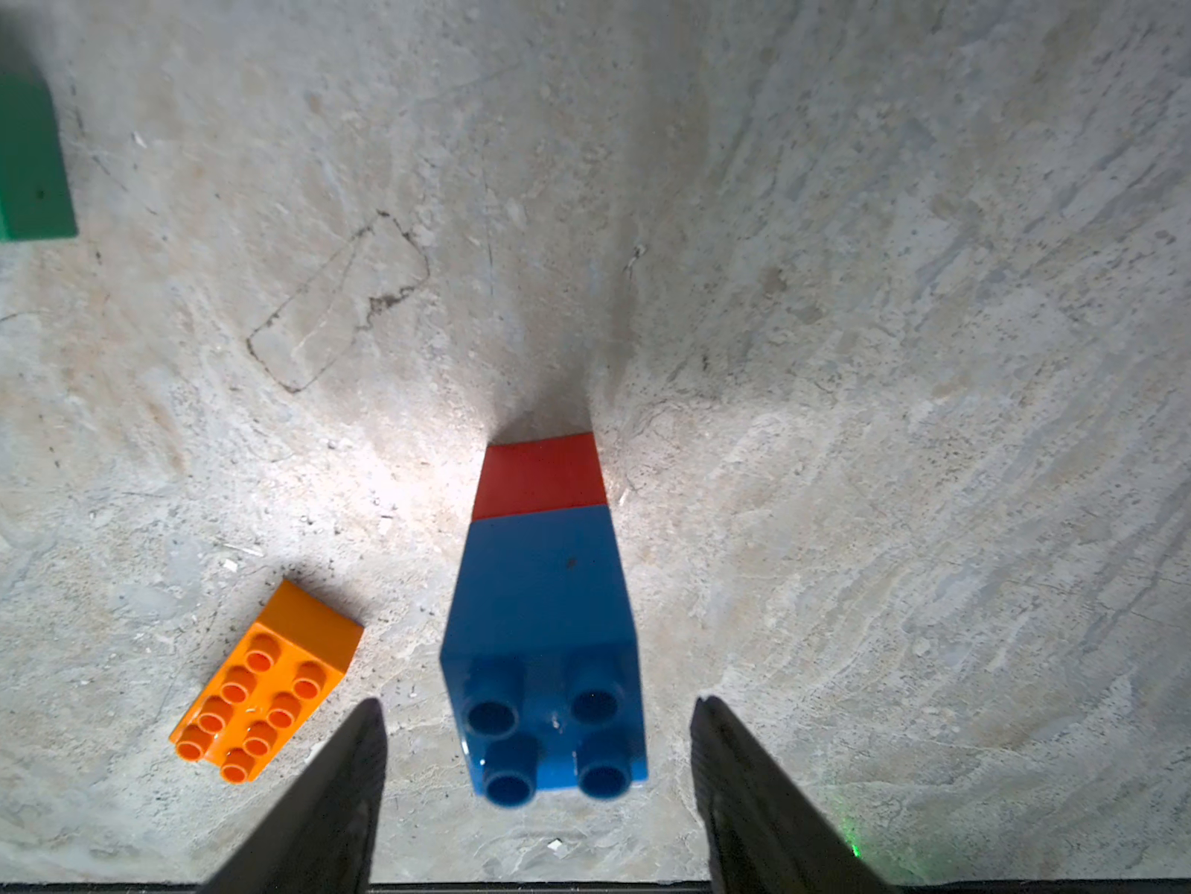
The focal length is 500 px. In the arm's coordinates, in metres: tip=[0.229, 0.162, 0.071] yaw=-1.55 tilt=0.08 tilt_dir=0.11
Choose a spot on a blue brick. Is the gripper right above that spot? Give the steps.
Blue brick: at (540, 638)
Going straight down, the gripper lands at: (534, 728)
Error right in the image ~ 0.001 m
Error up in the image ~ 0.026 m
Image right, in the arm's axes = (cos(yaw), sin(yaw)) = (cos(-1.55), sin(-1.55)) = (0.021, -1.000)
Image up, in the arm's axes = (-sin(yaw), cos(yaw)) = (1.000, 0.021)
Move = error right * image right + error up * image up = 0.001 * (0.021, -1.000) + 0.026 * (1.000, 0.021) = (0.026, 0.000) m
Goal = tip + move = (0.229, 0.162) + (0.026, 0.000) = (0.255, 0.162) m
Distance to move = sqrt(0.026**2 + 0.000**2) = 0.026 m
Lined up (within 0.02 m)? 0.026 >= 0.02, so no
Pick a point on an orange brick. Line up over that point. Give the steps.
Orange brick: at (287, 665)
Going straight down, the gripper lands at: (534, 728)
Error right in the image ~ -0.078 m
Error up in the image ~ -0.037 m, after correcting for the viewing angle (in raw pixels, the point is above the landing spot)
Image right, in the arm's axes = (cos(yaw), sin(yaw)) = (cos(-1.55), sin(-1.55)) = (0.021, -1.000)
Image up, in the arm's axes = (-sin(yaw), cos(yaw)) = (1.000, 0.021)
Move = error right * image right + error up * image up = -0.078 * (0.021, -1.000) + (-0.037) * (1.000, 0.021) = (-0.039, 0.077) m
Goal = tip + move = (0.229, 0.162) + (-0.039, 0.077) = (0.190, 0.239) m
Distance to move = sqrt((-0.039)**2 + 0.077**2) = 0.086 m
Lined up already (within 0.02 m)? 0.086 >= 0.02, so no
